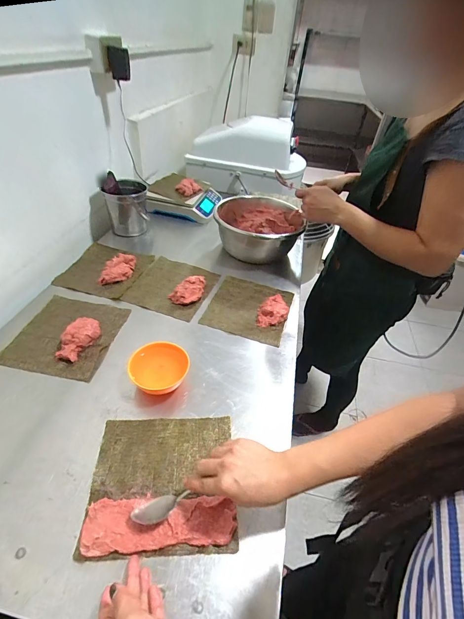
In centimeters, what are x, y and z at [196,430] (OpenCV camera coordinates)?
(-5.9, 19.9, 51.0)

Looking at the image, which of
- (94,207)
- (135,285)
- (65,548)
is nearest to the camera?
(65,548)

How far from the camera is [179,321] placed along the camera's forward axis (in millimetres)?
697

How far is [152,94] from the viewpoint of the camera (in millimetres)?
1294

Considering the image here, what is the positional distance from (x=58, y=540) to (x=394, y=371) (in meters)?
1.60

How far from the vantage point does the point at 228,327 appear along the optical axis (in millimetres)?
698

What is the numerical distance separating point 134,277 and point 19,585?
0.60m

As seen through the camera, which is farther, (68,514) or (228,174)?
(228,174)

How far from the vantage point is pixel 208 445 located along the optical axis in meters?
0.49

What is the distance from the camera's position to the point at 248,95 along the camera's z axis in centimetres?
222.1

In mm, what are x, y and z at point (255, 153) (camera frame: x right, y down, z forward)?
(101, -668, 1328)

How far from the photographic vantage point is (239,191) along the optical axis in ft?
4.51

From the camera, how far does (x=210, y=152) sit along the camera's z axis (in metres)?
1.32

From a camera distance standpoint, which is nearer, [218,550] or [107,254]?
[218,550]

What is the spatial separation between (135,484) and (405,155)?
2.416 ft

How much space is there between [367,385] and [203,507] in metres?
1.35

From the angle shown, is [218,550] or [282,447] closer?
[218,550]

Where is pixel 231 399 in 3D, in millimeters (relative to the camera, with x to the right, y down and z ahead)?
(0, 163, 563)

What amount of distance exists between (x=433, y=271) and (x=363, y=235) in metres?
0.16

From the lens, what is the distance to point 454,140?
1.703 ft

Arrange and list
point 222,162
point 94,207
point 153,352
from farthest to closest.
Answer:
point 222,162 → point 94,207 → point 153,352

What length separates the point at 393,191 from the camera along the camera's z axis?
624 millimetres

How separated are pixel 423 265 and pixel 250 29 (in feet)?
6.49
